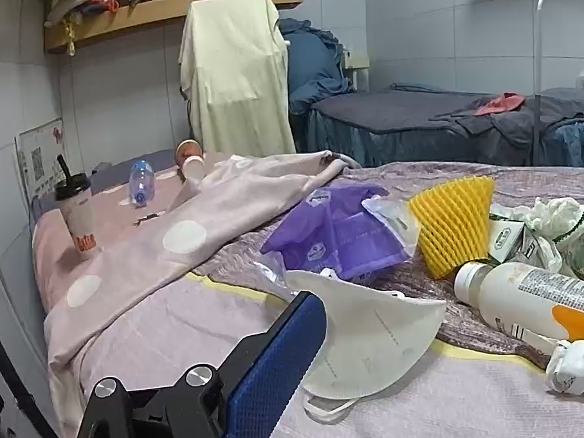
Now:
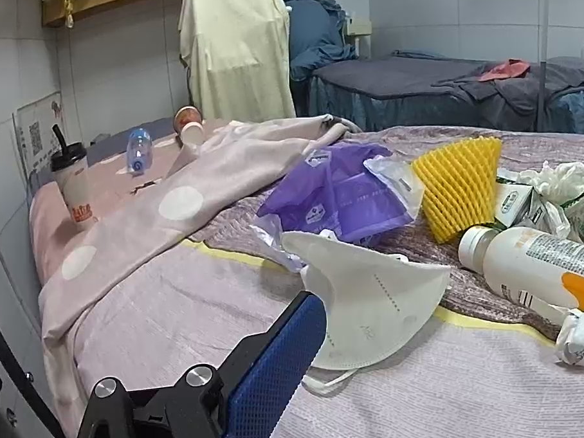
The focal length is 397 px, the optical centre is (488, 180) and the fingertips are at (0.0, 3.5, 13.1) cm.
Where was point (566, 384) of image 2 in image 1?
[556, 411]
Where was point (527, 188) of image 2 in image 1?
[519, 224]
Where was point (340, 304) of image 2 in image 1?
[341, 338]
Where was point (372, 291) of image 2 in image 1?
[372, 325]
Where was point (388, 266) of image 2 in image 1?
[386, 302]
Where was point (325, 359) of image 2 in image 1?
[327, 389]
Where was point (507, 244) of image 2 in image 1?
[501, 279]
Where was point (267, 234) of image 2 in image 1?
[270, 271]
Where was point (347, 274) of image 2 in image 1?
[347, 310]
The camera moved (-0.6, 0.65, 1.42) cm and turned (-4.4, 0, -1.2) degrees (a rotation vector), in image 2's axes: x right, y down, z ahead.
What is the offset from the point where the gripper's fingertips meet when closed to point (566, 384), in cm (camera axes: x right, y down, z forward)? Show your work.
Same point in image 1: (556, 411)
Lens distortion: large, but it mostly cancels out here
Without the rotation = (556, 411) rotated by (4.4, 0, 1.2) degrees = (549, 373)
Disparity in x = 549 − 566 = -17 px
Pixels from centre = 549 − 488 = 61 px
Depth = (focal length × move right − pixels from centre × move ahead) ÷ disparity = (397 × (-0.6) − 61 × 1.42) ÷ (-17) = (-238.2 − 86.62) ÷ (-17) = -324.82 ÷ (-17) = 19.1 cm
Right of the camera ≈ 4.2 cm
Down from the camera ≈ 11.0 cm
Offset = (right, down, depth) − fingertips = (4.2, 11.0, 19.1) − (0.0, 3.5, 13.1) = (4.2, 7.5, 6.0) cm
Would closing now pinch that exact spot? no
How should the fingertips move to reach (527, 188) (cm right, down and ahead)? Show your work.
Same point in image 1: (519, 224)
Lens distortion: small
Without the rotation = (519, 224) rotated by (4.4, 0, 1.2) degrees = (518, 194)
Disparity in x = 518 − 527 = -9 px, too small to triangulate
Depth by eye ≈ 34.7 cm
Right of the camera = (x − centre x) × depth ÷ focal length = (527 − 488) × 34.7 ÷ 397 = 3.4 cm
Down from the camera = (y − centre y) × depth ÷ focal length = (188 − 180) × 34.7 ÷ 397 = 0.7 cm
Offset = (right, down, depth) − fingertips = (3.4, 0.7, 34.7) − (0.0, 3.5, 13.1) = (3.4, -2.8, 21.6) cm
Would closing now pinch that exact spot? no
